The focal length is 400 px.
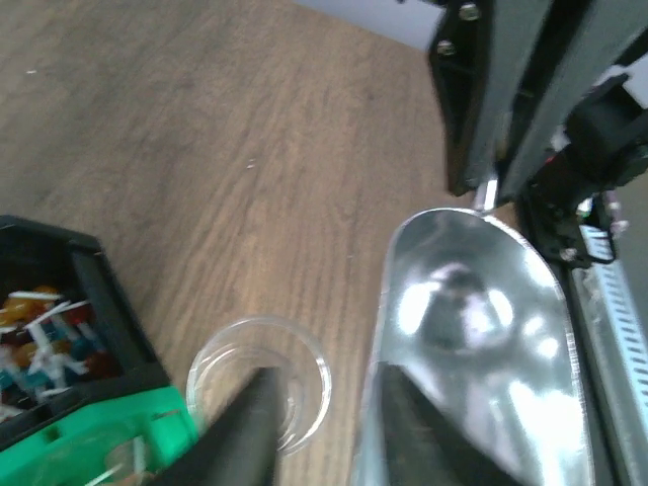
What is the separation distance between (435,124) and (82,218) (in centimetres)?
41.9

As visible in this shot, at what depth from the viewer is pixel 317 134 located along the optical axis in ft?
1.456

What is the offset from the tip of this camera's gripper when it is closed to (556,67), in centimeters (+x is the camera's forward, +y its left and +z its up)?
(2.6, -7.0, 9.0)

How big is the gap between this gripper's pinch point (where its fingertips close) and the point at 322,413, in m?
0.212

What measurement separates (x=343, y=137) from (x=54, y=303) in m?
0.322

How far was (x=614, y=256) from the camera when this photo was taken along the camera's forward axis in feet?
1.504

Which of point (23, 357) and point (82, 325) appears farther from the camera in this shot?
point (82, 325)

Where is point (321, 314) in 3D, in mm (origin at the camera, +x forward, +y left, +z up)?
(330, 6, -56)

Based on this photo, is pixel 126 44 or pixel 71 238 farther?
pixel 126 44

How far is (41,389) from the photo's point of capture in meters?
0.235

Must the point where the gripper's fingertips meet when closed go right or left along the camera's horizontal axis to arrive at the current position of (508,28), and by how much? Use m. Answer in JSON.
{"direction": "right", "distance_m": 0.053}

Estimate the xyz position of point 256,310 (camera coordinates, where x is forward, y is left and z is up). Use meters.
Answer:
(0.316, 0.057, -0.051)

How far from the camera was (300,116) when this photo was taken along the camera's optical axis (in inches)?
17.78

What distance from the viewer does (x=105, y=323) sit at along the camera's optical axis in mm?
236

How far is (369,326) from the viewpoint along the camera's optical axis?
336 mm

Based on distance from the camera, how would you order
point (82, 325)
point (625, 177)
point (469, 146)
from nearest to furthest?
point (469, 146) < point (82, 325) < point (625, 177)

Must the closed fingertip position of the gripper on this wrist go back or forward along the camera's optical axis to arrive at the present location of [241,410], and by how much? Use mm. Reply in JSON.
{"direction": "back", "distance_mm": 25}

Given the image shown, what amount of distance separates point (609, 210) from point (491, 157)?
46.8 cm

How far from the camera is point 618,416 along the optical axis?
0.356 meters

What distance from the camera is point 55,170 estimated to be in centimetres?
33.0

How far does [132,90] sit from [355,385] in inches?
14.12

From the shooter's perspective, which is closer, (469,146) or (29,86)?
(469,146)

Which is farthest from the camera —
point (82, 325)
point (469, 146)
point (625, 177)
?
point (625, 177)

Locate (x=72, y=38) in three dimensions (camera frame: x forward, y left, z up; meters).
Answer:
(0.416, 0.271, 0.220)

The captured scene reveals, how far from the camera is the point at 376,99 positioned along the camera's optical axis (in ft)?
1.676

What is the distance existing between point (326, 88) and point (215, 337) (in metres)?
0.341

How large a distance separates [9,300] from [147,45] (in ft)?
1.059
